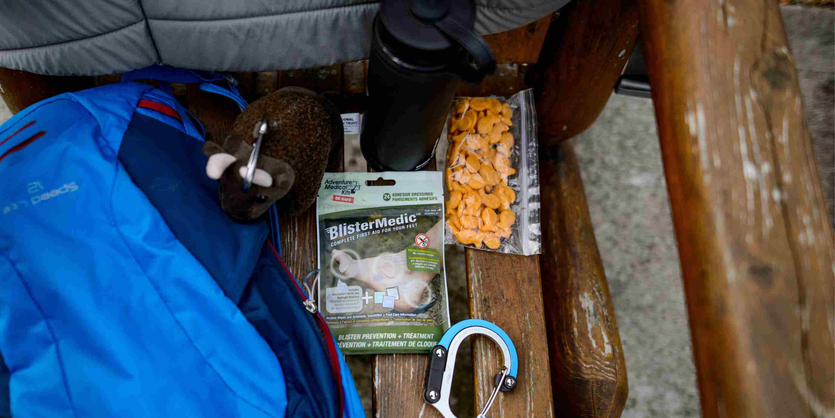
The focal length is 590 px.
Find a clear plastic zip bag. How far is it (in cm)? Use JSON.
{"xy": [492, 174], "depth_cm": 61.7}
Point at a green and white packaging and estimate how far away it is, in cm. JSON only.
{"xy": [381, 260], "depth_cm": 58.8}
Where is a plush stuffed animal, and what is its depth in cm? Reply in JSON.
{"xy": [278, 154], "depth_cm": 46.1}
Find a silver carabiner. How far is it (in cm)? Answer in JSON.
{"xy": [255, 156], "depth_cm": 44.2}
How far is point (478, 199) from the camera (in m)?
0.605
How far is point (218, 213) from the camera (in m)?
0.496
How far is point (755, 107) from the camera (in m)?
0.354
